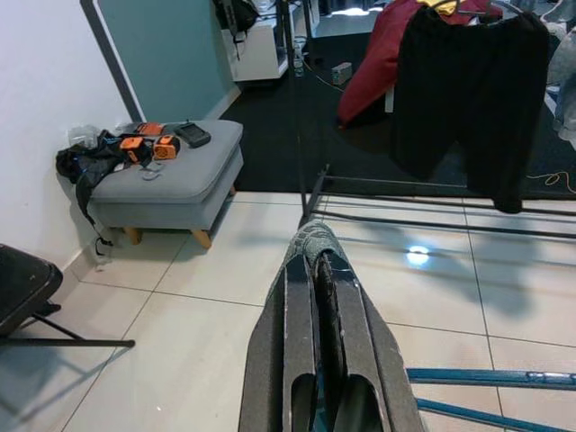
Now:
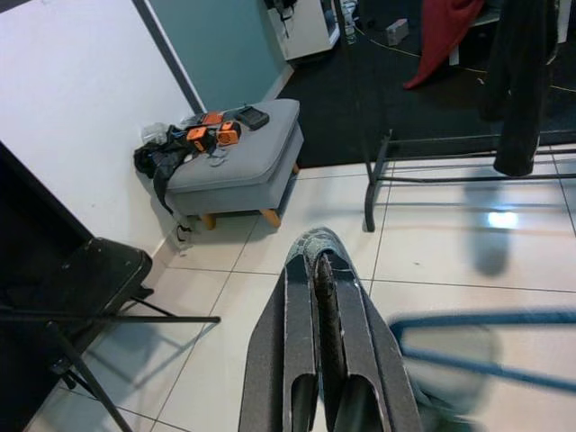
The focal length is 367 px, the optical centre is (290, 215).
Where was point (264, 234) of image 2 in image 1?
[192, 255]
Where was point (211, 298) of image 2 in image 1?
[126, 319]
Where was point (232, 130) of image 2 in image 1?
[171, 145]
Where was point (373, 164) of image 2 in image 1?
[308, 195]
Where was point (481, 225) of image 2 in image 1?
[401, 265]
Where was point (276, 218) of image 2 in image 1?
[207, 239]
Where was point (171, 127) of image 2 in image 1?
[104, 132]
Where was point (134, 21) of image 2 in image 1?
[76, 15]
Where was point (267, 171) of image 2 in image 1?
[203, 191]
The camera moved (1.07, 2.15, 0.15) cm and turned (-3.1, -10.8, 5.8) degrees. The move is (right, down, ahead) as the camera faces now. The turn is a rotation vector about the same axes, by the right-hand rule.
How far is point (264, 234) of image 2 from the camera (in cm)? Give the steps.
Same point in image 1: (192, 255)
Lens distortion: small
With the camera's turn undone = (192, 255) rotated by (3.1, 10.8, -5.8) degrees = (267, 240)
Parallax in y = 240 - 234 = 6 px, too small to triangulate
Depth ≈ 141.3 cm
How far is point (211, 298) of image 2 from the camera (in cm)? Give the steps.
Same point in image 1: (126, 319)
Lens distortion: small
With the camera's turn undone = (126, 319) rotated by (3.1, 10.8, -5.8) degrees = (214, 304)
Parallax in y = 304 - 298 = 6 px, too small to triangulate
Depth ≈ 126.6 cm
